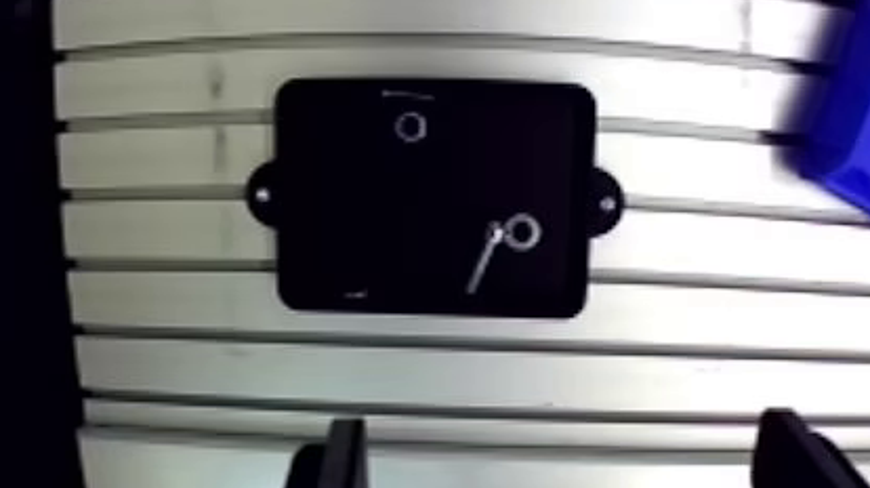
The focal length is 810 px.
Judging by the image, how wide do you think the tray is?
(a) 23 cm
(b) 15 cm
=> (b)
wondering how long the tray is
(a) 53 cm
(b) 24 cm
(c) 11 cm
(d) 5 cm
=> (b)
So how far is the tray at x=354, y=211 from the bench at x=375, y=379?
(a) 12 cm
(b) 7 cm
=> (a)
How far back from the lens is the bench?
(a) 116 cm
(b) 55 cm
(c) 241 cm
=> (b)
